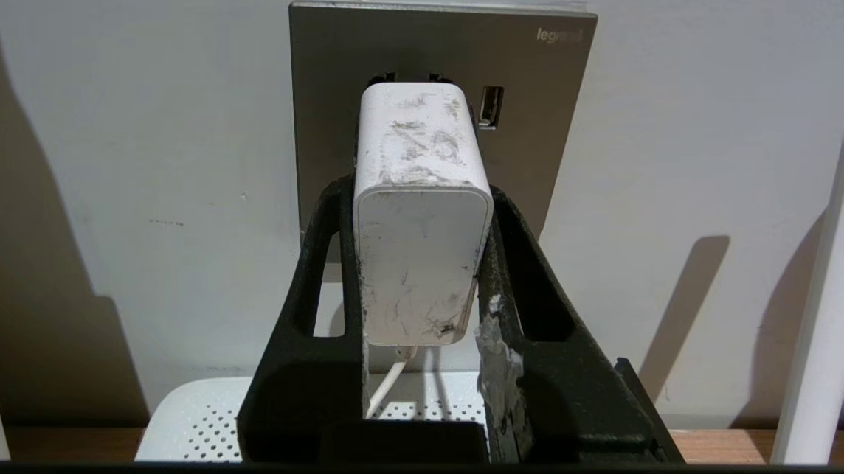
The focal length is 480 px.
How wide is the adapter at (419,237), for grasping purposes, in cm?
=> 3.0 cm wide.
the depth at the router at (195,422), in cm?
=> I'd estimate 19.0 cm.
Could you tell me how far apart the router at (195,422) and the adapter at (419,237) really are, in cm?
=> About 13.9 cm.
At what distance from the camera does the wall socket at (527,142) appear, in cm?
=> About 15.6 cm from the camera.
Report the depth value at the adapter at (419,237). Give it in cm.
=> It's roughly 10.6 cm from the lens.
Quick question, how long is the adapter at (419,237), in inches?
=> Around 2.8 in long.
